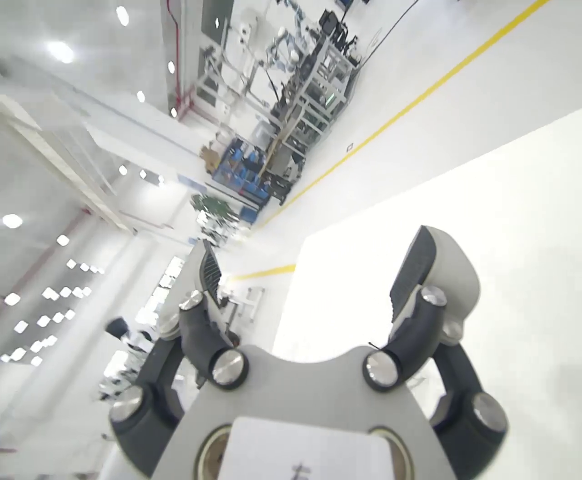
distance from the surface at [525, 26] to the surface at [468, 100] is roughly 1.6 feet
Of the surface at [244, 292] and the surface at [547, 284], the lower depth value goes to the surface at [547, 284].
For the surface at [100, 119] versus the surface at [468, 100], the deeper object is the surface at [100, 119].
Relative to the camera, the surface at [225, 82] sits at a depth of 12.4 feet.
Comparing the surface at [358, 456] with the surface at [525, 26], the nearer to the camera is the surface at [358, 456].
